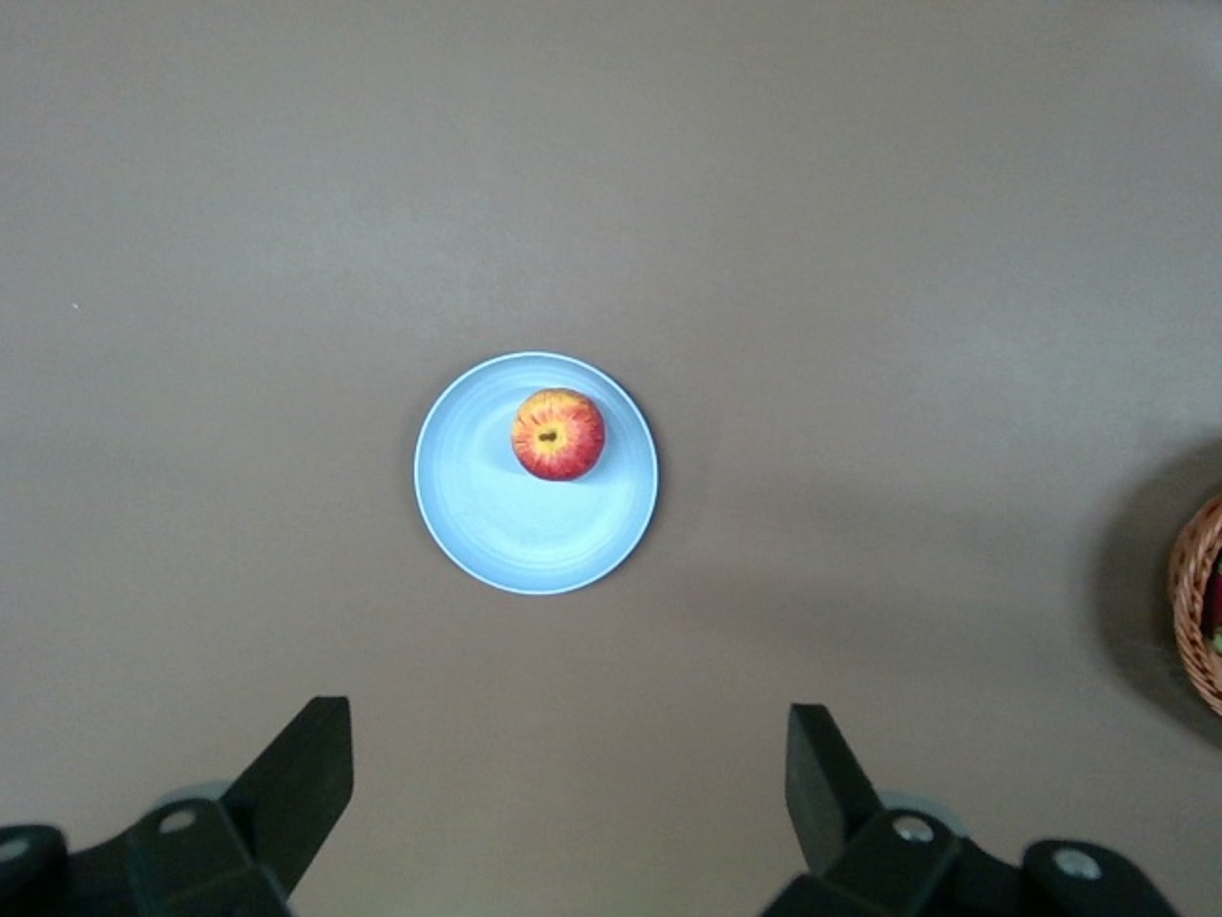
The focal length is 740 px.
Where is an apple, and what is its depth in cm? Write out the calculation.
Position in the image: (558, 438)
Edge pixels: (512, 434), (604, 434)
Size in pixels = 604 − 512 = 92 px
Real size ≈ 7.0 cm
Depth = focal length × real size / size in pixels = 740 × 7.0 / 92 = 56.3 cm
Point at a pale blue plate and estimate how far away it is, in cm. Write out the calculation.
Position in the image: (531, 535)
Edge pixels: (415, 472), (657, 472)
Size in pixels = 657 − 415 = 242 px
Real size ≈ 20.0 cm
Depth = focal length × real size / size in pixels = 740 × 20.0 / 242 = 61.2 cm
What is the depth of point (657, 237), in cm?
59.8
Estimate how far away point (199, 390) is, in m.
0.629
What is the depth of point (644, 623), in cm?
63.9
